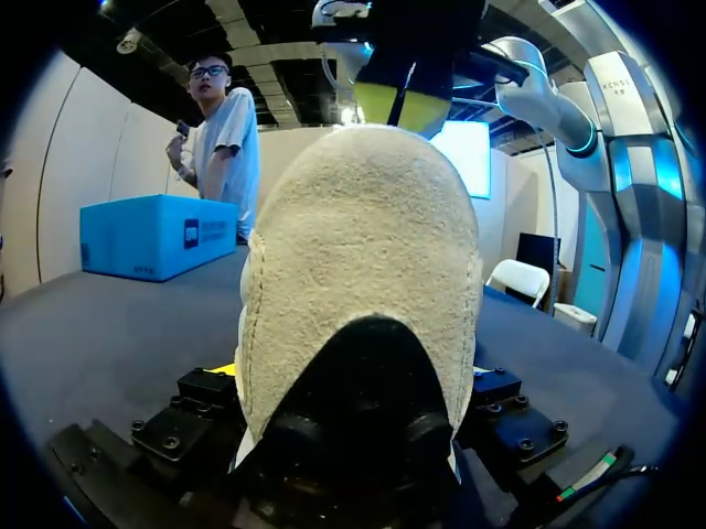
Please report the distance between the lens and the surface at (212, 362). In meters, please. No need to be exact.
Roughly 0.14 meters from the viewpoint.

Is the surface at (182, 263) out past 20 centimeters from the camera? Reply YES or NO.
YES

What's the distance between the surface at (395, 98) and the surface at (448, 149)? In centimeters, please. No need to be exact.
approx 189 centimeters

